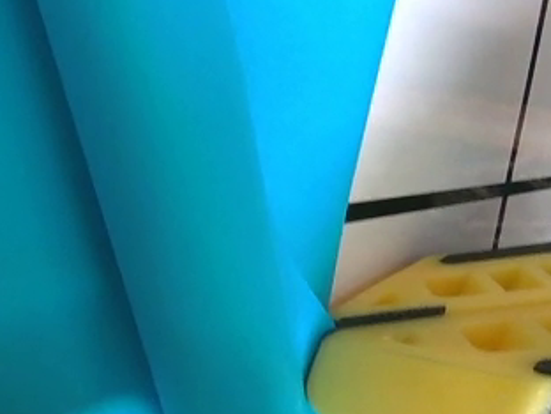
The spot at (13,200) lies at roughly 7.6cm from the camera.
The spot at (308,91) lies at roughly 11.1cm from the camera.
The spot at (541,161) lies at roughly 20.9cm from the camera.
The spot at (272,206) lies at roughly 11.0cm from the camera.
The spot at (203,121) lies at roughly 7.5cm from the camera.
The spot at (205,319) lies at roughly 8.3cm from the camera.
